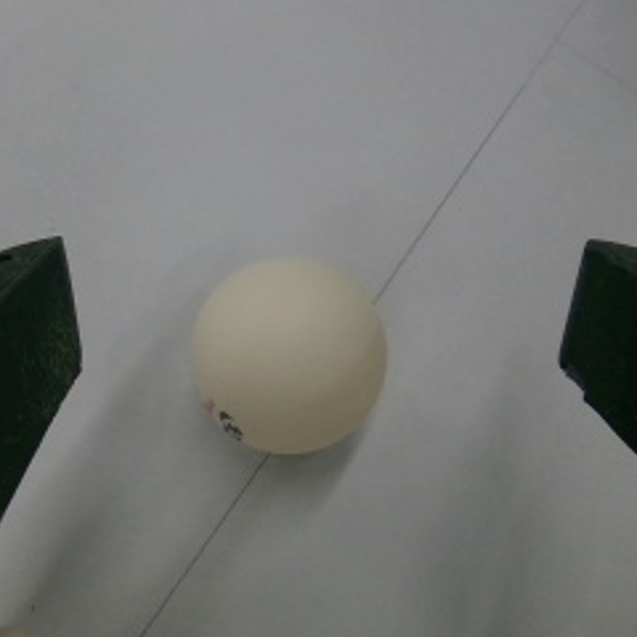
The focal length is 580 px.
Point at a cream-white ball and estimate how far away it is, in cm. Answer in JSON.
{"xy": [290, 354], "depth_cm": 10.1}
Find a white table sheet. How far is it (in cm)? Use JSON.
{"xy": [54, 120], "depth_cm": 15.0}
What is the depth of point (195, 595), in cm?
12.0
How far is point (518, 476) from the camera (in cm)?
13.9
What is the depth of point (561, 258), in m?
0.160
